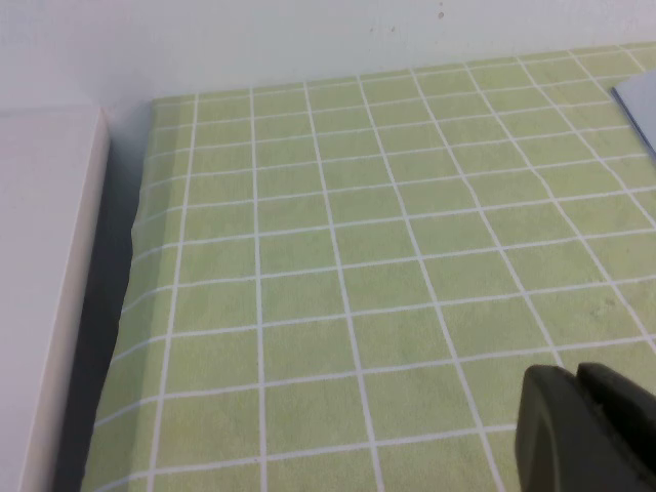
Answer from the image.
Between point (182, 335) and point (438, 455), the lens is nearest to point (438, 455).
The range from the camera to point (561, 235) is 41.1cm.
In camera coordinates, point (305, 315) has a depth of 36.7cm.
Between point (646, 181) and point (223, 332), the more distant from the lens is point (646, 181).
The z-distance from the camera to point (567, 243) is 40.4cm.
Point (305, 315) and point (223, 332) are 4.9cm apart.
